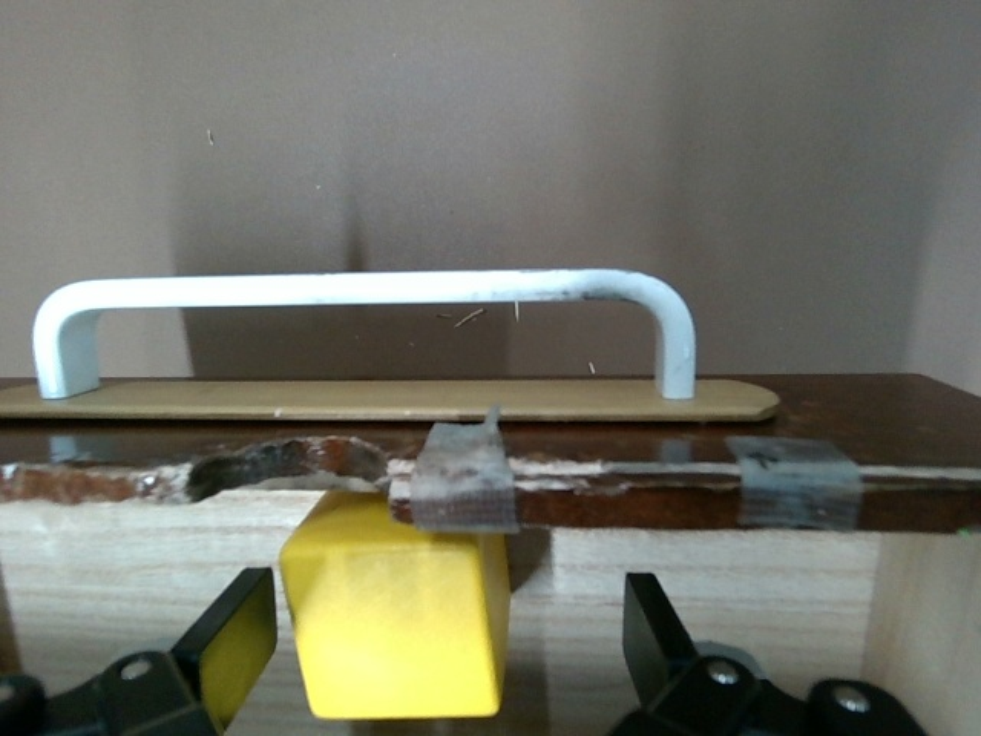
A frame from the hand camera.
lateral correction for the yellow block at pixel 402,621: left
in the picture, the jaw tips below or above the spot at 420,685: above
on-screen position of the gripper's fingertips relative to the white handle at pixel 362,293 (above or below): below
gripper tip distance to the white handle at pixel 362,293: 0.08 m
